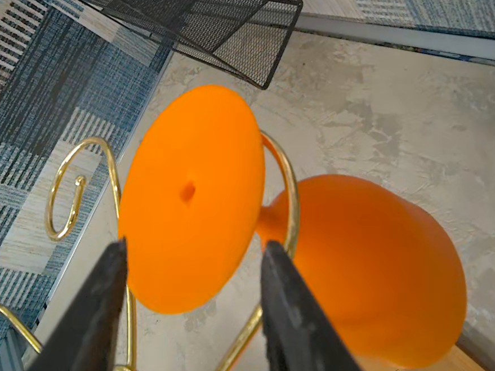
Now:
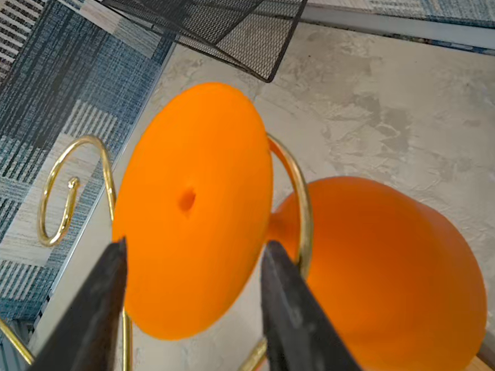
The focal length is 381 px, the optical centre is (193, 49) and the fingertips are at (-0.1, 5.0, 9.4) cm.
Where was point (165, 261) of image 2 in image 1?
[167, 248]
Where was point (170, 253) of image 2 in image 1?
[173, 240]
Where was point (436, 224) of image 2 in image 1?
[419, 219]
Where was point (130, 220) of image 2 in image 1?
[134, 214]
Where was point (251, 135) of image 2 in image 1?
[246, 132]
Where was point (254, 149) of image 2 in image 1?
[249, 145]
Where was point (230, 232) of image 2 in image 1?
[227, 222]
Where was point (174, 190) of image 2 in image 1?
[176, 182]
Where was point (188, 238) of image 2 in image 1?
[189, 227]
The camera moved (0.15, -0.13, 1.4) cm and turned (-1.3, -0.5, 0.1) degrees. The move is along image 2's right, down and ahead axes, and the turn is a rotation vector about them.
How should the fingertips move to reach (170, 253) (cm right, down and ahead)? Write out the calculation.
Same point in image 1: (173, 240)
Lens distortion: small
With the camera's turn undone = (173, 240) rotated by (1.3, 0.5, -0.1) degrees = (177, 229)
Shift in y = 229 - 253 = -24 px
Pixels from centre = 229 - 49 = 180 px
Depth = (focal length · move down - pixels from centre · move ahead) / shift = (381 · (-0.13) - 180 · 1.4) / (-24) = (-49.53 - 252) / (-24) = -301.53 / (-24) = 12.6 cm
Right of the camera ≈ -0.7 cm
Down from the camera ≈ 6.3 cm
From the fingertips = (right, down, depth) - fingertips = (-0.7, 6.3, 12.6) - (-0.1, 5.0, 9.4) = (-0.6, 1.3, 3.2) cm
Is that point where the fingertips would close? no
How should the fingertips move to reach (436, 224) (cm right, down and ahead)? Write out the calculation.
Same point in image 1: (419, 219)
Lens distortion: small
With the camera's turn undone = (419, 219) rotated by (1.3, 0.5, -0.1) degrees = (422, 209)
Shift in y = 209 - 224 = -15 px
Pixels from centre = 209 - 49 = 160 px
Depth = (focal length · move down - pixels from centre · move ahead) / shift = (381 · (-0.13) - 160 · 1.4) / (-15) = (-49.53 - 224) / (-15) = -273.53 / (-15) = 18.2 cm
Right of the camera ≈ 11.6 cm
Down from the camera ≈ 7.9 cm
From the fingertips = (right, down, depth) - fingertips = (11.6, 7.9, 18.2) - (-0.1, 5.0, 9.4) = (11.7, 2.9, 8.8) cm
Is that point where the fingertips would close? no
